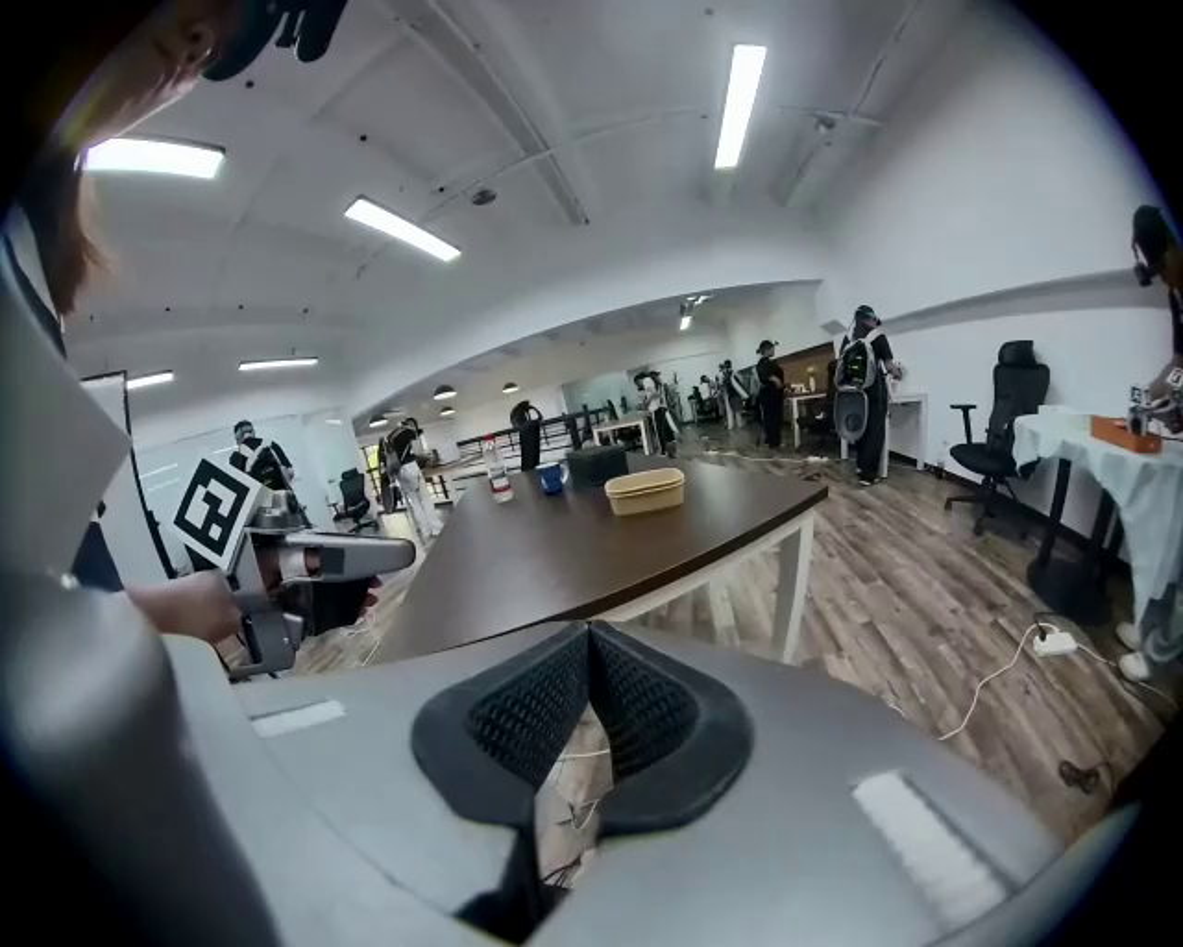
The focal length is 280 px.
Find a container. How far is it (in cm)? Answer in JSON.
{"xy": [647, 491], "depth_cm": 57.2}
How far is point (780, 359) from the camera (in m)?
4.116
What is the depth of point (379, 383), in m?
4.015
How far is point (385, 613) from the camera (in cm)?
174.3
